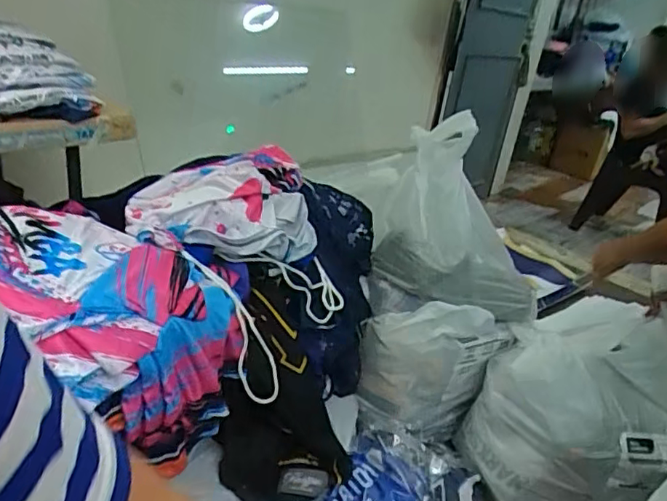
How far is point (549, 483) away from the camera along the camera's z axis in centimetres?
119.8

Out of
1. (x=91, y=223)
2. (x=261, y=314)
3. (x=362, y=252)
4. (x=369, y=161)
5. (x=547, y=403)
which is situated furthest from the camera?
(x=369, y=161)

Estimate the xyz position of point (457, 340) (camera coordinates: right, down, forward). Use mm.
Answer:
(267, 194, 1236)

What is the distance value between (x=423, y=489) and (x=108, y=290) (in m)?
0.720

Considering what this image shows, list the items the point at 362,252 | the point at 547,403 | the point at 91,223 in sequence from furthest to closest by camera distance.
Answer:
1. the point at 362,252
2. the point at 547,403
3. the point at 91,223

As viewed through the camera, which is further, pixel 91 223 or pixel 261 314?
pixel 261 314

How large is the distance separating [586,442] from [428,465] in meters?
0.318

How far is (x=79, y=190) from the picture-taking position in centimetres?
114.7

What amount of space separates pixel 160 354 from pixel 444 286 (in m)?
0.657

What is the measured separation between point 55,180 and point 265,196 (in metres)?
0.430

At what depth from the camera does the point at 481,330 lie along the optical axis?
4.157ft

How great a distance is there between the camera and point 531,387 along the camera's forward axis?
1191mm

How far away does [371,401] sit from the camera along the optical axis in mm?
1291

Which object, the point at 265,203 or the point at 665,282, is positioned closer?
the point at 265,203

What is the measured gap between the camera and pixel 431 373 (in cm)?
123.2

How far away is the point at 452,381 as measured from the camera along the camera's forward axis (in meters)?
1.288

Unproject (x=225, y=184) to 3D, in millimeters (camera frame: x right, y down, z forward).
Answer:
(-198, -120, 1038)

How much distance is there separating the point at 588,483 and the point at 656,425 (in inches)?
6.97

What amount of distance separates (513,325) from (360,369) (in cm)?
39.4

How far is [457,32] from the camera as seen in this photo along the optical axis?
2482 mm

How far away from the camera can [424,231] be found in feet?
3.948

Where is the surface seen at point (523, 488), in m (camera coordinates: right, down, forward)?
(0.405, 0.509, 1.223)

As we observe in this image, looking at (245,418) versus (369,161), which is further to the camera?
(369,161)
